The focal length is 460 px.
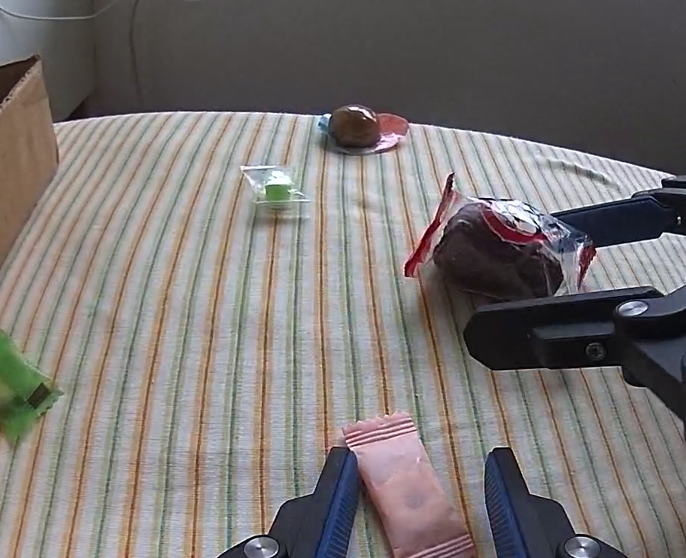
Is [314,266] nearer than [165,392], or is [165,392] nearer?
[165,392]

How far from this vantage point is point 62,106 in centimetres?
51.7

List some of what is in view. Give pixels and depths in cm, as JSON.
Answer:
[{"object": "pink crimped-end sachet", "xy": [408, 507], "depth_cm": 11.1}, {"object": "table", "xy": [144, 309], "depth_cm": 15.5}]

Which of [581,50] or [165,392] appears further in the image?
[581,50]

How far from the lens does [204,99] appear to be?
62.6 cm

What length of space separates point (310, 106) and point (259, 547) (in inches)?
25.43

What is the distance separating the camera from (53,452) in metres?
0.115

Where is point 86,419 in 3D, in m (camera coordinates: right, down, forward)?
(-0.082, 0.040, 0.124)

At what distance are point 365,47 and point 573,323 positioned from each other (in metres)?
0.587

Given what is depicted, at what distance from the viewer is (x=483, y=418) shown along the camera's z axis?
136 mm

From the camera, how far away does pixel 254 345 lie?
5.88 inches

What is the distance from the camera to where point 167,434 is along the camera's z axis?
124 millimetres

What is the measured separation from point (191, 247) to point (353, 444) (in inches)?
4.06

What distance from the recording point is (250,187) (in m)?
0.209

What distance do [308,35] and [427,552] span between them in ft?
2.042

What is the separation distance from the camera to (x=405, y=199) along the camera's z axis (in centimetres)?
21.3

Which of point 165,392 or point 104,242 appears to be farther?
point 104,242

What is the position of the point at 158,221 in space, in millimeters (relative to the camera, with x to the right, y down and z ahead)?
(-80, -26, 188)
